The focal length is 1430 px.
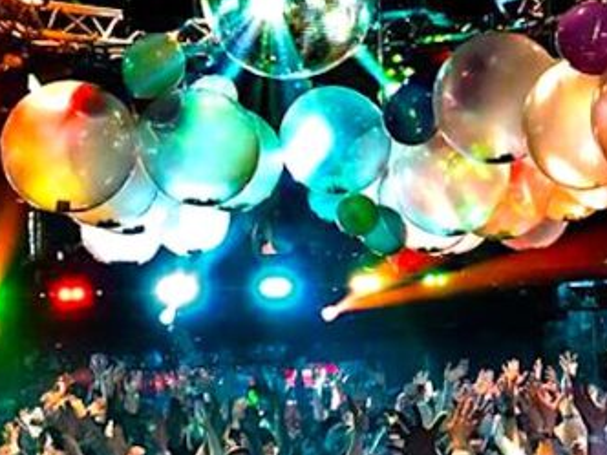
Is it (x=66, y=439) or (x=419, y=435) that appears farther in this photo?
(x=66, y=439)

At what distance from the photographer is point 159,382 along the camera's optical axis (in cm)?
2270

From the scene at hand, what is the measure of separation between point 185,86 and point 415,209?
0.90 meters

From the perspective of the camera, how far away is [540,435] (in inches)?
260

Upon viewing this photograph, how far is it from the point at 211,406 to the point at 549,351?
30.3 feet

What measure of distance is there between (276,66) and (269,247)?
26.2ft

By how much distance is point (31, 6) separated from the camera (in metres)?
5.66

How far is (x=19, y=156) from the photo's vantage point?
4243 mm

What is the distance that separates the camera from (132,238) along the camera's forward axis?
5.78 meters

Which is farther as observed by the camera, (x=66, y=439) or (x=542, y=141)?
(x=66, y=439)

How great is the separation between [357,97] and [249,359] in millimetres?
20068

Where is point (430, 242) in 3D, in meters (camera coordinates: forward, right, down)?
(5.66, 0.50, 0.06)

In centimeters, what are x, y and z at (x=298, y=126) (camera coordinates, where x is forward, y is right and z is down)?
(503, -1, -35)

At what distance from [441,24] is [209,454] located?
9.95 ft

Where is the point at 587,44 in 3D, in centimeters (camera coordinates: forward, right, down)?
(376, 75, -48)

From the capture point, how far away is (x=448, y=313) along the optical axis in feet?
70.9

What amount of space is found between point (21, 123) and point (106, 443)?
493 centimetres

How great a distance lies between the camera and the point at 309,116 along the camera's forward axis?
5014mm

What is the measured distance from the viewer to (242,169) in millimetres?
4448

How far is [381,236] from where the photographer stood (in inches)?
215

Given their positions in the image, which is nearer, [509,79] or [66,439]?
[509,79]
